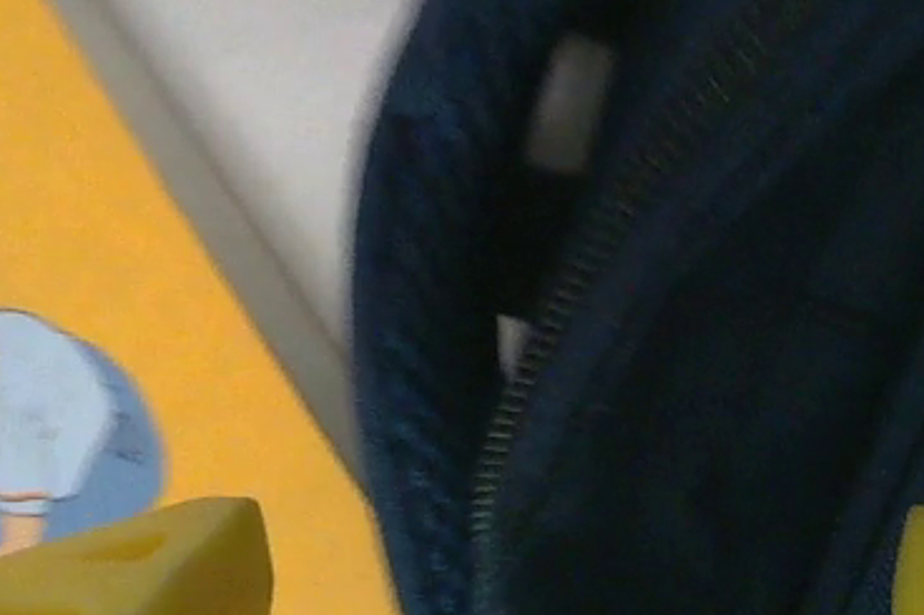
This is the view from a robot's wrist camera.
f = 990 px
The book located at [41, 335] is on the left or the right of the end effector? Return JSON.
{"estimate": "left"}
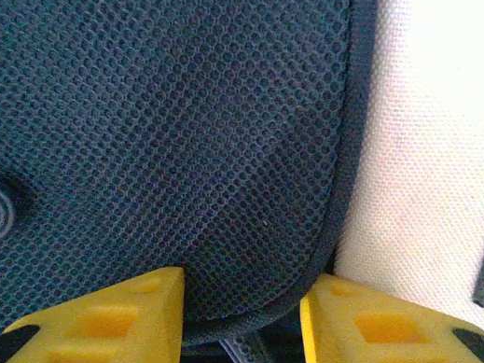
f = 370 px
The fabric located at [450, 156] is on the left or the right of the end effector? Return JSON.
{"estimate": "right"}
